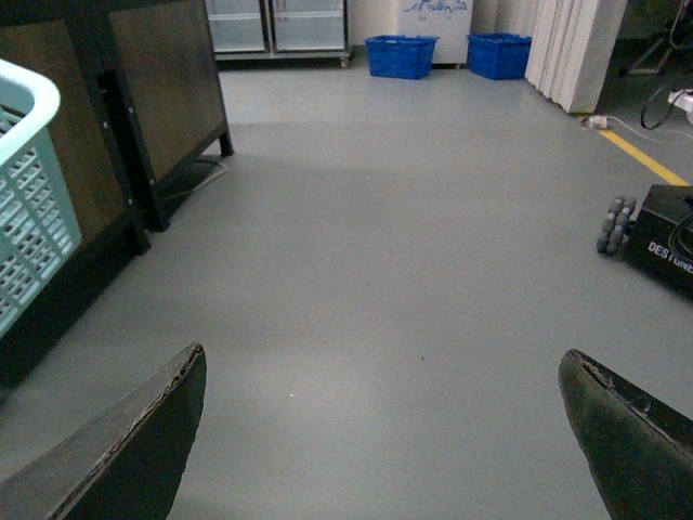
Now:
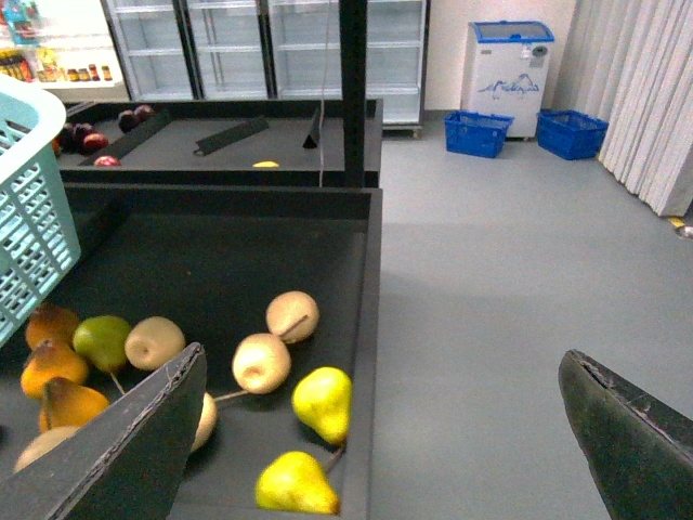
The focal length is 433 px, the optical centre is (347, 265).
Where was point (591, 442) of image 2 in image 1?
on the gripper
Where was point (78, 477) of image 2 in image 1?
on the gripper
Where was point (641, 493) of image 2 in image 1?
on the gripper
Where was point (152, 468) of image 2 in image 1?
on the gripper
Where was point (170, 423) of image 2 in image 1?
on the gripper
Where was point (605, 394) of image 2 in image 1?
on the gripper
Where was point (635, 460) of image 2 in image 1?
on the gripper
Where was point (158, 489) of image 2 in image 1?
on the gripper
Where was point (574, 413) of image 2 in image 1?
on the gripper
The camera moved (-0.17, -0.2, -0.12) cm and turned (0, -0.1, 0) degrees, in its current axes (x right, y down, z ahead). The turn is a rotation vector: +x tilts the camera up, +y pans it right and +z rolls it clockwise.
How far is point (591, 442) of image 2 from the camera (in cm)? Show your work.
Same point in image 1: it moves with the camera, so can't triangulate
Estimated depth ≈ 8.8 cm
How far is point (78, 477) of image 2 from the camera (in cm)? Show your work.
Same point in image 1: it moves with the camera, so can't triangulate
Estimated depth ≈ 6.1 cm
